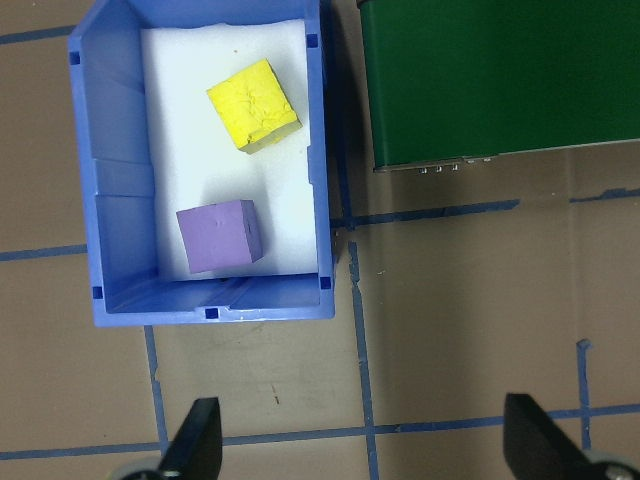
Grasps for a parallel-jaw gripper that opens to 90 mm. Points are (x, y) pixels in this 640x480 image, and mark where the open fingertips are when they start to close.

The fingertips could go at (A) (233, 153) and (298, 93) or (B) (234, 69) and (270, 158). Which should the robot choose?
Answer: B

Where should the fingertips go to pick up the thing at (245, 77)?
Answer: [[248, 158], [273, 64]]

